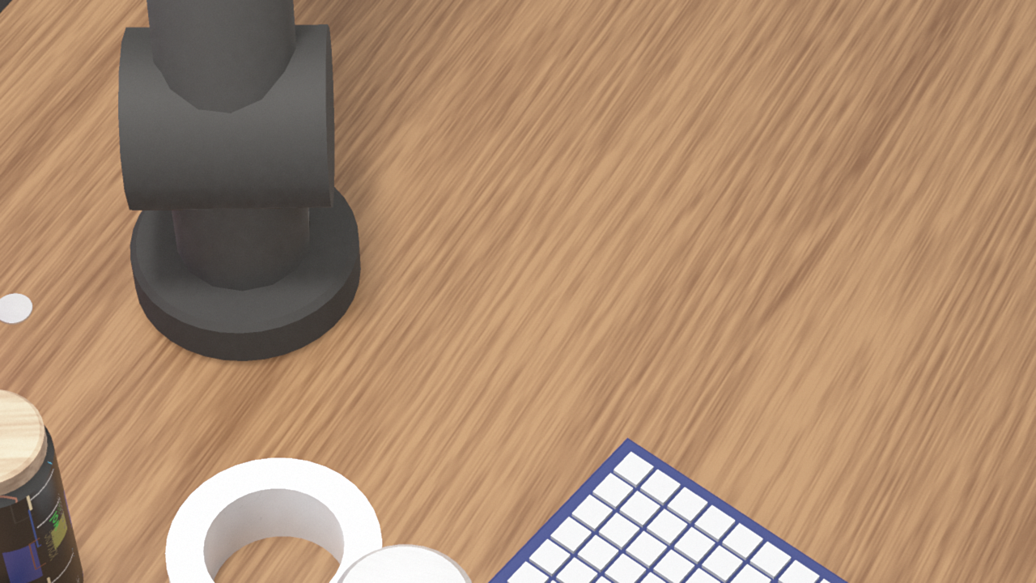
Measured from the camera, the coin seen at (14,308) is 1.5 m away.
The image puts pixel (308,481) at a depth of 1.4 m.
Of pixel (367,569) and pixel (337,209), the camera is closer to pixel (367,569).
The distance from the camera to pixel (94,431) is 1.5 m.
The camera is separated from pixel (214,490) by 1.4 m.
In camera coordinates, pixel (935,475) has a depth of 1.4 m.
